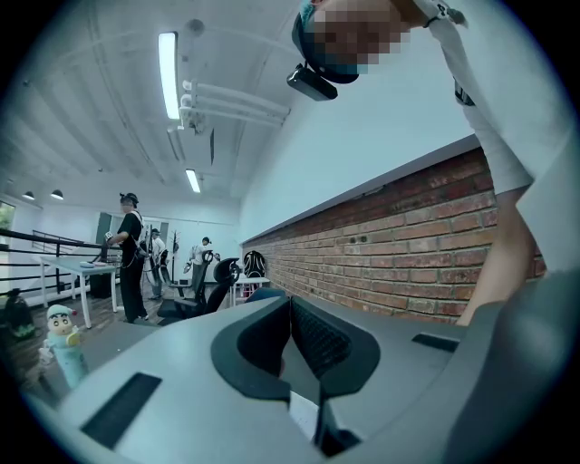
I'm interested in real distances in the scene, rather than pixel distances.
Question: Give me the direct distance from the spot at (x=199, y=158) to the spot at (x=198, y=165).
Answer: 0.31 m

Question: how much farther is the spot at (x=198, y=165) compared to the spot at (x=265, y=227)
Answer: The gap is 0.61 m.

Question: Check whether the distance from the camera to the spot at (x=304, y=154) is below 0.5 m. True or false?
Answer: false

Question: What is the depth value of the spot at (x=199, y=158)?
Answer: Close to 2.24 m.

Question: distance from camera to the spot at (x=343, y=128)?
Answer: I'd say 0.72 m.

